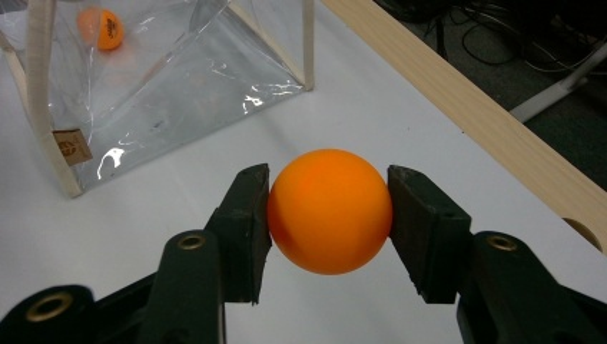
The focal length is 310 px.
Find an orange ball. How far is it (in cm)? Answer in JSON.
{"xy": [329, 211], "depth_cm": 7.9}
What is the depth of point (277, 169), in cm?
28.8
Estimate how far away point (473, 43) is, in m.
1.441
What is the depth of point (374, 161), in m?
0.301
